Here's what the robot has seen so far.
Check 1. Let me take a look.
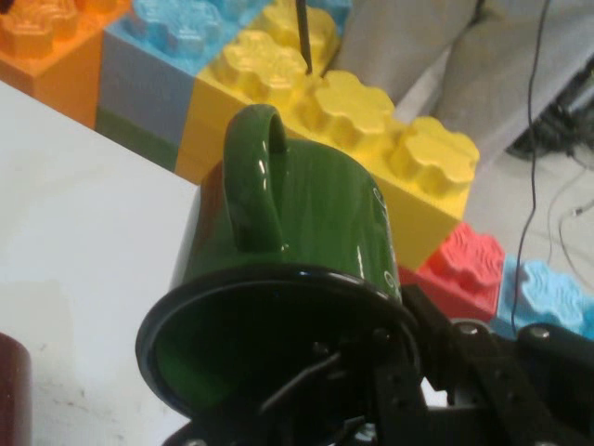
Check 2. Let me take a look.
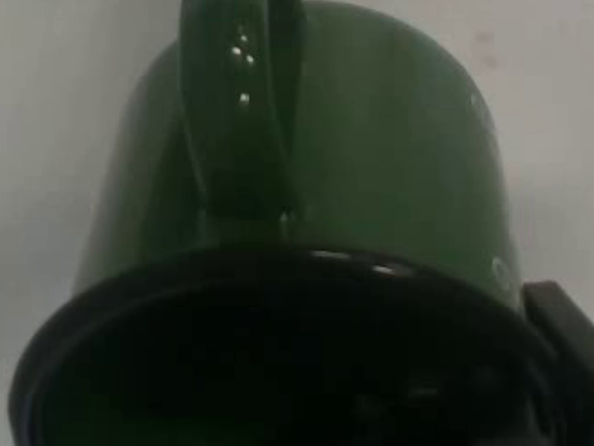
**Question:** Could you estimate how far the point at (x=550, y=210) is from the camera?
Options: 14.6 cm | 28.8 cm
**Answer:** 28.8 cm

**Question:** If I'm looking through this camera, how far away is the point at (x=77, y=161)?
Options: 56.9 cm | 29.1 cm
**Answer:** 29.1 cm

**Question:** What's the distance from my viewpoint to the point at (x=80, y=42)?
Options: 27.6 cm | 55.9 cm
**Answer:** 27.6 cm

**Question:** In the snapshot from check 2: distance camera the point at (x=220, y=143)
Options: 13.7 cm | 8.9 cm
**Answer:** 13.7 cm

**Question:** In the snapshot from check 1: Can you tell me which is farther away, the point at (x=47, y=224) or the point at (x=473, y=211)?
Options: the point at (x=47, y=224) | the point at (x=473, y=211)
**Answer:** the point at (x=473, y=211)

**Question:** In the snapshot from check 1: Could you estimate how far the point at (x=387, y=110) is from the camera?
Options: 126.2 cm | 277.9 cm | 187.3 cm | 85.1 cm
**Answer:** 85.1 cm

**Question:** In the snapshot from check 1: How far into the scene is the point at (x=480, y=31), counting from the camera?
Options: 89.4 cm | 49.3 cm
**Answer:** 89.4 cm

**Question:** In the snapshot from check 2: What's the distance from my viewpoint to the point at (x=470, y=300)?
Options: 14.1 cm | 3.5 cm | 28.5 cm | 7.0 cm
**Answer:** 14.1 cm

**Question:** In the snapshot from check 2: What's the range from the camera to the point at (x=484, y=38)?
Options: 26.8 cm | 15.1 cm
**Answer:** 26.8 cm

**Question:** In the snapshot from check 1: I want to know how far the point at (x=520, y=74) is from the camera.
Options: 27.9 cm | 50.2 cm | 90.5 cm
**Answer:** 90.5 cm

